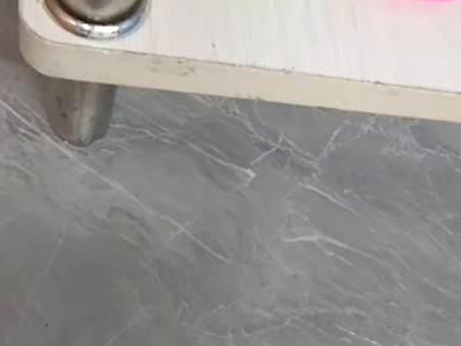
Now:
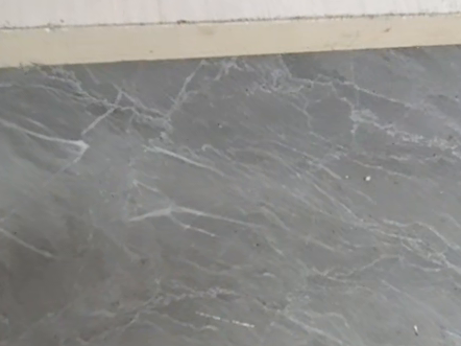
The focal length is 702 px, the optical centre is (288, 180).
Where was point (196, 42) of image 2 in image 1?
[382, 100]
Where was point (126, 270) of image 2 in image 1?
[281, 280]
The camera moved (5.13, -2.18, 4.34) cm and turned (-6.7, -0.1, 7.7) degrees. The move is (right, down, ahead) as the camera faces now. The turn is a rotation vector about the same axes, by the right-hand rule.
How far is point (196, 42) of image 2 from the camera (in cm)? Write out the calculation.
Same point in image 1: (382, 100)
Lens distortion: small, but non-square pixels can throw off triangulation
Estimated depth ≈ 18.9 cm
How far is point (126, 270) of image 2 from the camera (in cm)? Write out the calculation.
Same point in image 1: (281, 280)
Lens distortion: small, but non-square pixels can throw off triangulation
Estimated depth ≈ 22.0 cm
